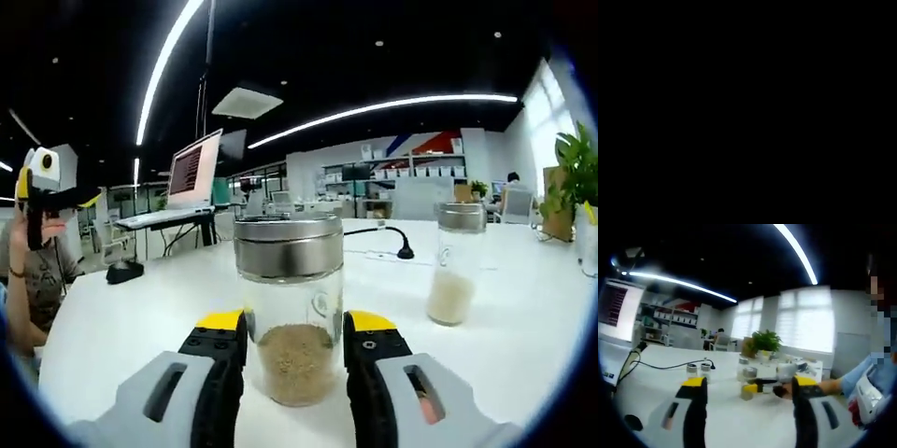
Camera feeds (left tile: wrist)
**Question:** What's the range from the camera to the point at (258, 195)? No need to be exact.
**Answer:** 122 in.

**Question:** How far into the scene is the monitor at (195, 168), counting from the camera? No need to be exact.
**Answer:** 23 in.

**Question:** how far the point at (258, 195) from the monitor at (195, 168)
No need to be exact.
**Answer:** 101 in.

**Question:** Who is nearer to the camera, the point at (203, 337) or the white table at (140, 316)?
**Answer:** The point at (203, 337).

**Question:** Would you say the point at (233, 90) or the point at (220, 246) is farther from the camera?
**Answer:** The point at (233, 90).

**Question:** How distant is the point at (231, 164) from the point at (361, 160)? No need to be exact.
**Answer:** 169 in.

